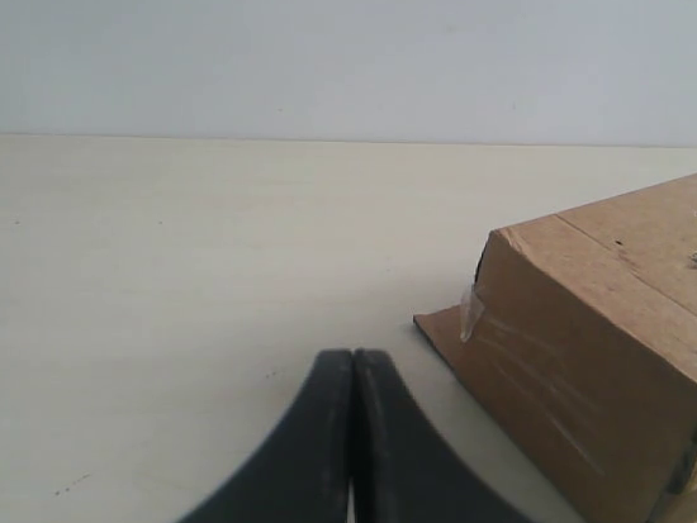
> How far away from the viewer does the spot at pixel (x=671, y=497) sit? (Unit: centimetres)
26.9
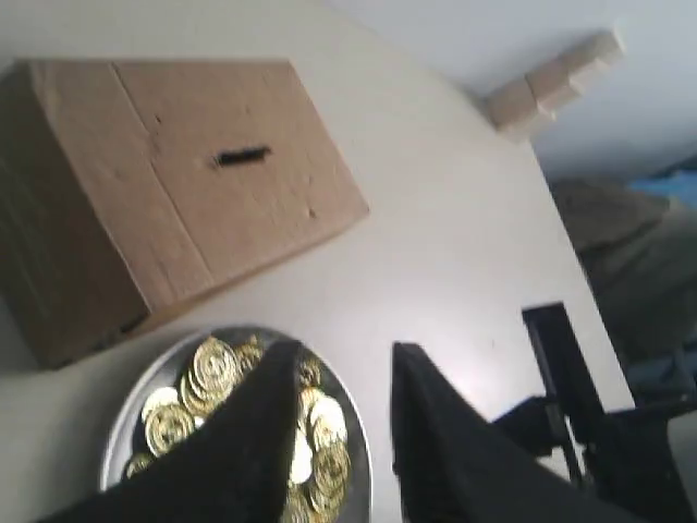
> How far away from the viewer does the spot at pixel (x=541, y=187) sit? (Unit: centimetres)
99.4
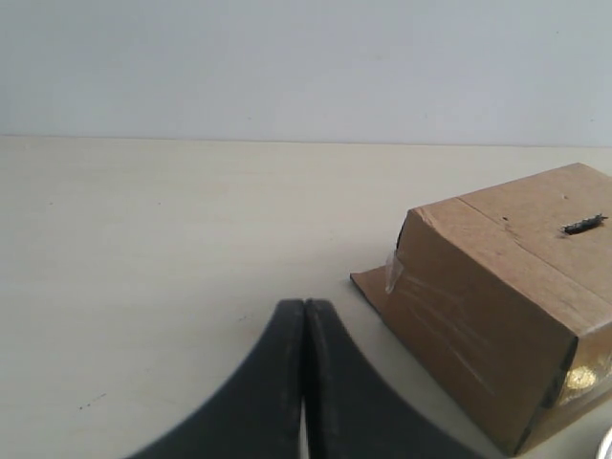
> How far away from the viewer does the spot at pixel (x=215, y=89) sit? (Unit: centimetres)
64.3
